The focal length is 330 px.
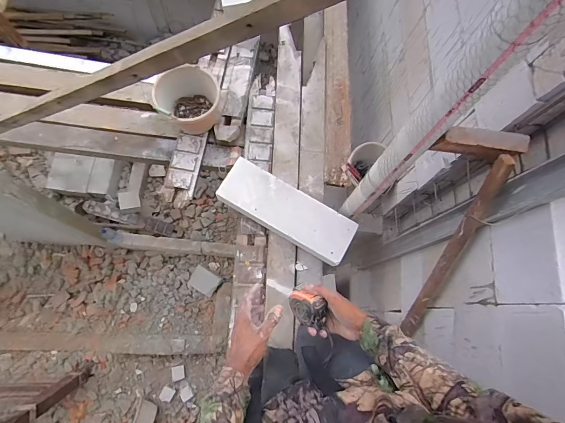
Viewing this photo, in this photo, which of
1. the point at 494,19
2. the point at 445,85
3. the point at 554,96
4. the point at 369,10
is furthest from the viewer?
the point at 369,10

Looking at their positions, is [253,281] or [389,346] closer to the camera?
[389,346]

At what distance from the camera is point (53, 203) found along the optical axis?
2370 millimetres

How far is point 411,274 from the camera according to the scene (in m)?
1.416

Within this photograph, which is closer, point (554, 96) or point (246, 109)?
point (554, 96)

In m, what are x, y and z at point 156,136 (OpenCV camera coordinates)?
(-0.625, -0.372, 1.665)

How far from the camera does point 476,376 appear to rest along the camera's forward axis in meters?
0.909

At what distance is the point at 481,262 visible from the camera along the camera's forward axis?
3.052 ft

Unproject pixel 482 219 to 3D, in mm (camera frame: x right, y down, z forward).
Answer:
(550, 21, 907)

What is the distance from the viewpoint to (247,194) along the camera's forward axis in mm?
1432

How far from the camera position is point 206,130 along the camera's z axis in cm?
160.3

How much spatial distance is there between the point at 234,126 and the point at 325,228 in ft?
2.174

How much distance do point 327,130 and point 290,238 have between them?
61.2 cm

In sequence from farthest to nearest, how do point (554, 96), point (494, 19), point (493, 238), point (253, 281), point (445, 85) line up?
point (253, 281), point (493, 238), point (554, 96), point (445, 85), point (494, 19)

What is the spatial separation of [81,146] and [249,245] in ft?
3.085

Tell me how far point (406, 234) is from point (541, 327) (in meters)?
0.691

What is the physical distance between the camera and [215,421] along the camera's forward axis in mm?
478

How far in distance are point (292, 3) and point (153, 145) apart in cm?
134.4

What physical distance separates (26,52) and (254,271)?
169.9 centimetres

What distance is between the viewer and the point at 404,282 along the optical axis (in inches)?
58.65

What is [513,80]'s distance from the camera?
0.868 meters

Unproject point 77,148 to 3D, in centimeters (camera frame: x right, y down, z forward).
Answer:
(-98.1, -30.5, 161.2)

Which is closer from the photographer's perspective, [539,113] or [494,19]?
[494,19]
